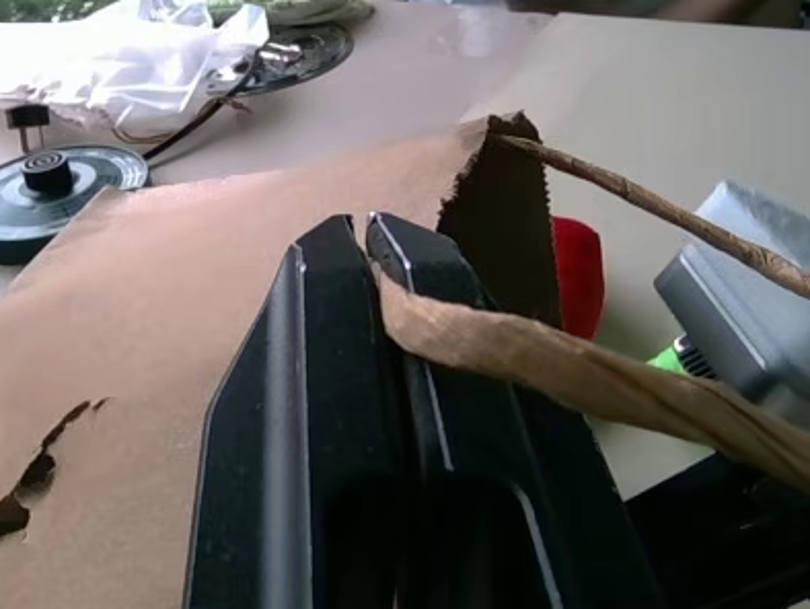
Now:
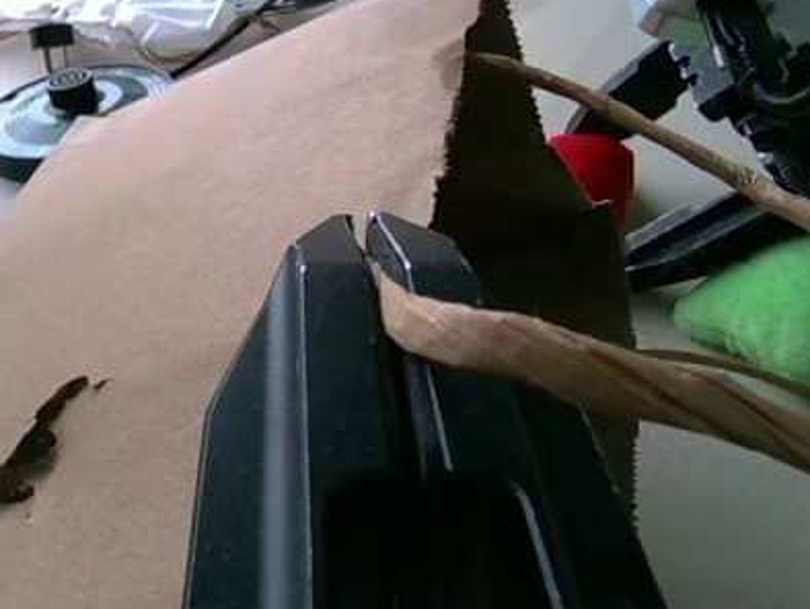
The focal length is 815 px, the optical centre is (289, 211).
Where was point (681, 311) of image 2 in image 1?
hidden
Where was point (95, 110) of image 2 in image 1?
[70, 191]
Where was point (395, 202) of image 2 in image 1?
hidden
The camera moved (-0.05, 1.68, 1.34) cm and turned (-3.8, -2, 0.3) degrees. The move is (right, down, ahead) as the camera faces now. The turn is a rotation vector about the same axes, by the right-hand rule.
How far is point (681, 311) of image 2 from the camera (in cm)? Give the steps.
Match in image 1: hidden, so can't triangulate
Estimated depth: about 26.1 cm
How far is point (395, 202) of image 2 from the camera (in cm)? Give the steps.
Match in image 1: hidden, so can't triangulate
Estimated depth: about 12.4 cm
